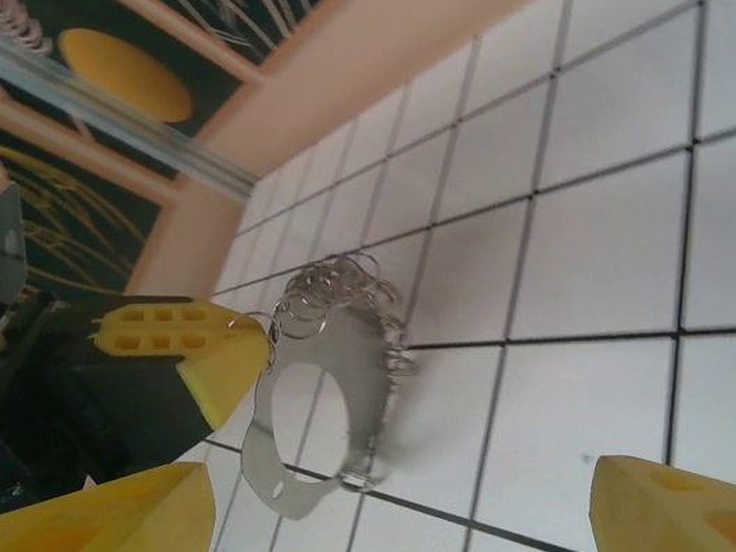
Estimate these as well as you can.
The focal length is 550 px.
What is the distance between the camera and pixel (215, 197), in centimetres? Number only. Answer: 92.7
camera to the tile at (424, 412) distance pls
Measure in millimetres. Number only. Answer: 345
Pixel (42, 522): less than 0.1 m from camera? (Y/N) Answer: Y
